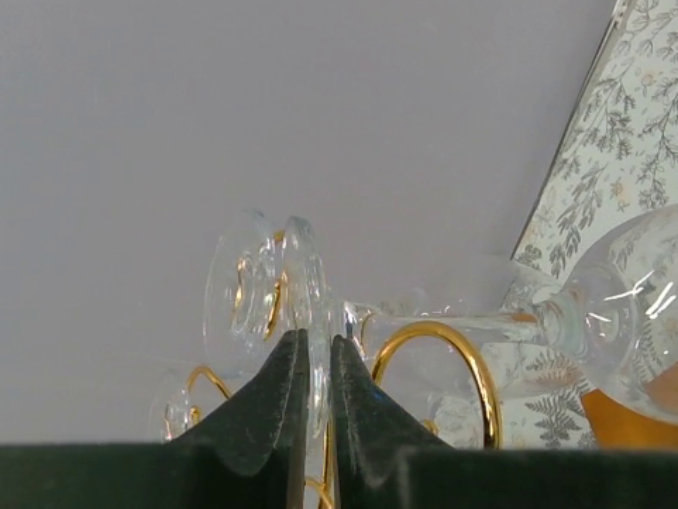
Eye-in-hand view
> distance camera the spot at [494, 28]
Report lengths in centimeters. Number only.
49.3
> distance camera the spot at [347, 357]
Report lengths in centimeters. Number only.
12.0
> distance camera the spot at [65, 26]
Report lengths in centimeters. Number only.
36.4
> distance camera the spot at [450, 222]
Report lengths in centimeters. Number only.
54.8
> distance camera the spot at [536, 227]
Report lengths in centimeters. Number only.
55.0
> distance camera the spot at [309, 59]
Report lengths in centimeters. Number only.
43.6
